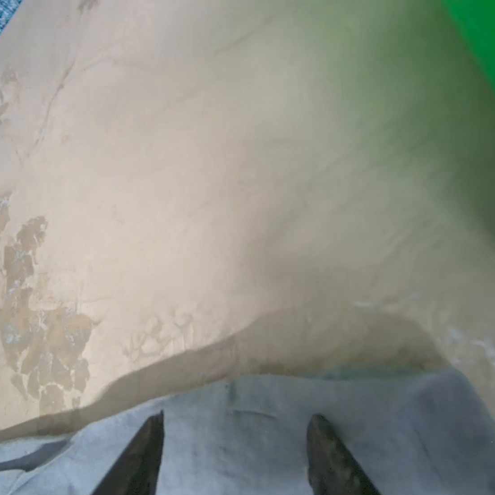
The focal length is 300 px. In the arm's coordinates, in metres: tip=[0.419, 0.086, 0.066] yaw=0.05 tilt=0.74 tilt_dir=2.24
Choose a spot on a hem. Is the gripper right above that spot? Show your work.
Hem: pixel (275, 469)
Going straight down, the gripper lands at: (276, 400)
Gap right in the image ≈ -0.001 m
Gap up in the image ≈ -0.027 m
Image right, in the arm's axes = (cos(yaw), sin(yaw)) = (cos(0.05), sin(0.05)) = (0.999, 0.050)
Image up, in the arm's axes = (-sin(yaw), cos(yaw)) = (-0.050, 0.999)
Move = gap right * image right + gap up * image up = -0.001 * (0.999, 0.050) + (-0.027) * (-0.050, 0.999) = (0.000, -0.027) m
New position = tip + move = (0.419, 0.086) + (0.000, -0.027) = (0.419, 0.059) m
Distance to move = sqrt(0.000^2 + (-0.027)^2) = 0.027 m
Lined up (within 0.02 m)? 0.027 >= 0.02, so no
